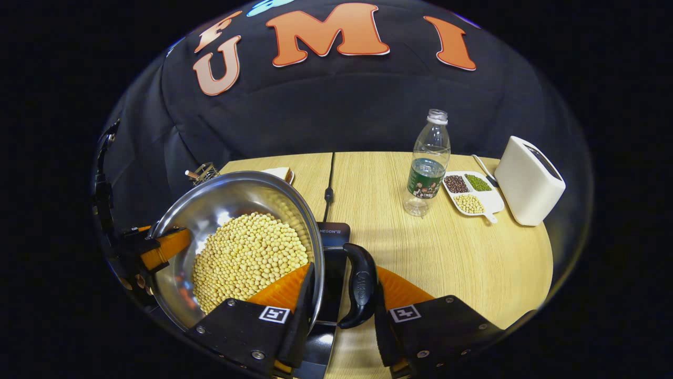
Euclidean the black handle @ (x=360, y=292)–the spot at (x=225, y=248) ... 7.0 inches.
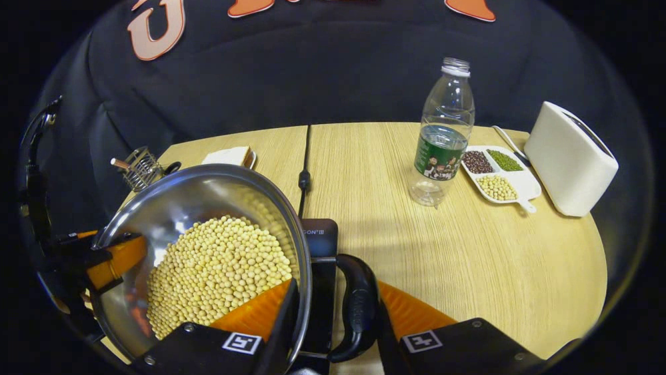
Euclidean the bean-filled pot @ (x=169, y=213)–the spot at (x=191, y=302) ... 4.7 inches.
